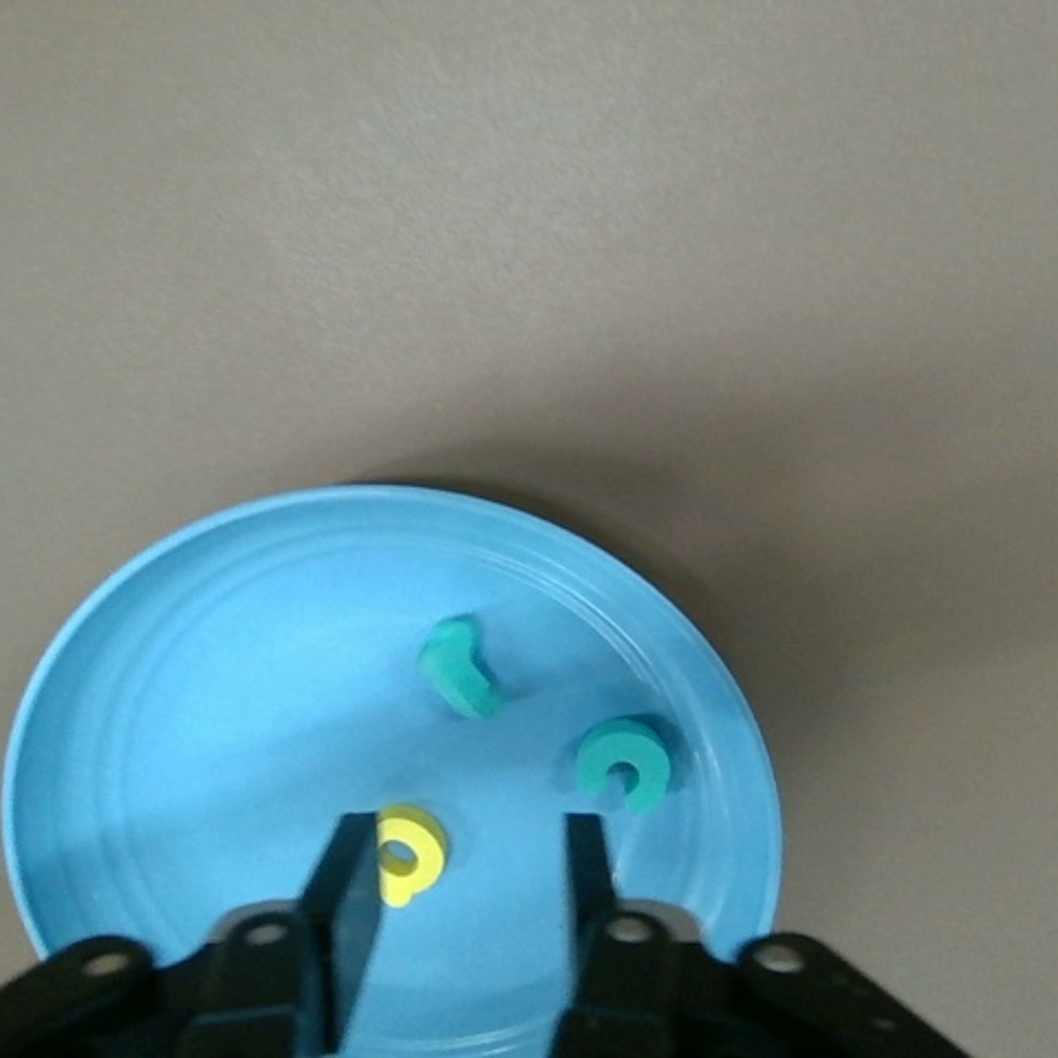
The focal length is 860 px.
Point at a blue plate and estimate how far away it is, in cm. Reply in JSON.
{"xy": [230, 699], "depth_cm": 22.7}
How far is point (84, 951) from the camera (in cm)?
10.8
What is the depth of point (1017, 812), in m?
0.237
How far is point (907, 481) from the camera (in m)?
0.215
